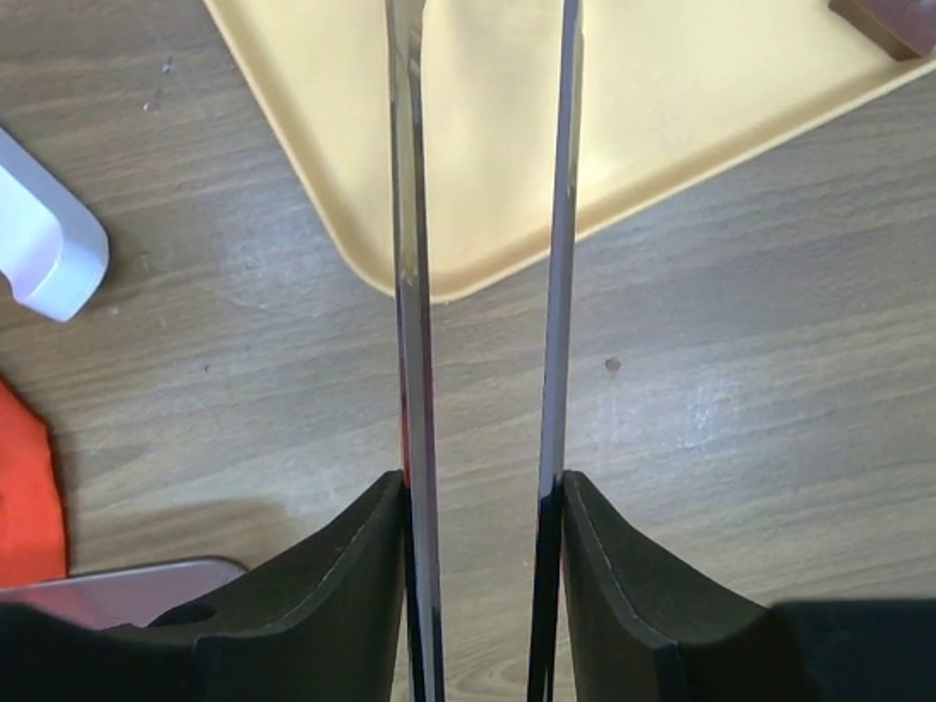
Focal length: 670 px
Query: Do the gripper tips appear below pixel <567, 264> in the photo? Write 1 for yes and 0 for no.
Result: 1
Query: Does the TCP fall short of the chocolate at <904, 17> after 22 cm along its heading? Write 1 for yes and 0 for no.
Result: 0
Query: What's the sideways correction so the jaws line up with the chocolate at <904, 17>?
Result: right 13.1 cm
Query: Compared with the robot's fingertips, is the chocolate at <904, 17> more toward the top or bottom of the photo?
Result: top
